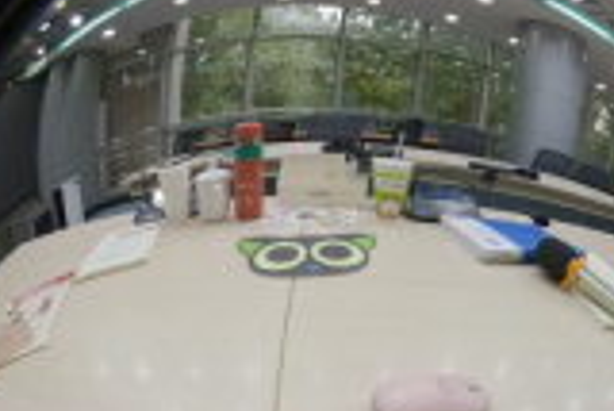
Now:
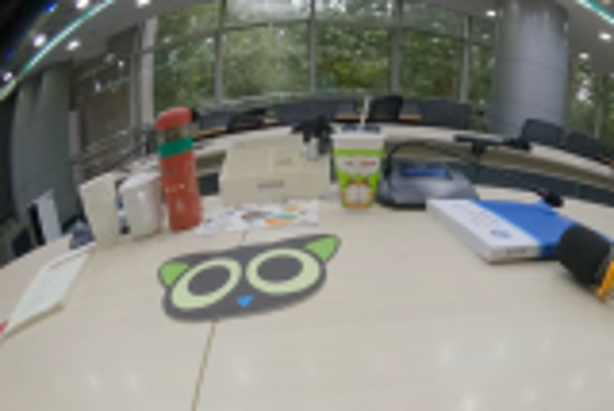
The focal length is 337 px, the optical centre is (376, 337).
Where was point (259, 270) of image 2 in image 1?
[320, 251]
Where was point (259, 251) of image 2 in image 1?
[317, 240]
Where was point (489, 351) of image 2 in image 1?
[477, 309]
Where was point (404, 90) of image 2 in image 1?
[425, 112]
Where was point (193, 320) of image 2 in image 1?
[277, 277]
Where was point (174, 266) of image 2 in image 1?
[250, 243]
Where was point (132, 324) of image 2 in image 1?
[224, 276]
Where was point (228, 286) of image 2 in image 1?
[298, 258]
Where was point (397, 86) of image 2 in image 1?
[418, 107]
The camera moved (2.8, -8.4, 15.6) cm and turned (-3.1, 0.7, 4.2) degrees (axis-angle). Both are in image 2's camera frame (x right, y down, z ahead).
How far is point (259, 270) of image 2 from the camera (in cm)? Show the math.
Same point in image 1: (320, 251)
Lens distortion: too large to triangulate
Depth ≈ 37.7 cm
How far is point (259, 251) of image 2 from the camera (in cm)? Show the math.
Same point in image 1: (317, 240)
Lens distortion: too large to triangulate
Depth ≈ 41.6 cm
